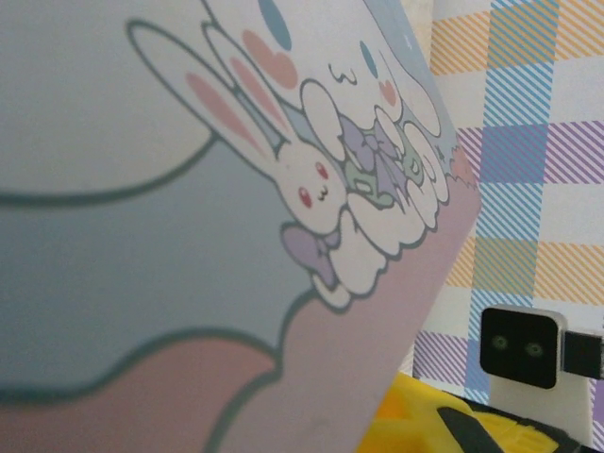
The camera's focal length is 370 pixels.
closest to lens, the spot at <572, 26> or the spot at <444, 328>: The spot at <572, 26>
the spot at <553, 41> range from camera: 20.9 inches
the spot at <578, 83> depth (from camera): 20.5 inches
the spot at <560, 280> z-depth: 21.8 inches
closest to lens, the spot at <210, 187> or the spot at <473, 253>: The spot at <210, 187>
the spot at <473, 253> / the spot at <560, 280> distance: 5.0 inches
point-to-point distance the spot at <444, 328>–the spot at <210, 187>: 26.6 inches
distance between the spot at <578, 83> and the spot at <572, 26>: 3.2 inches
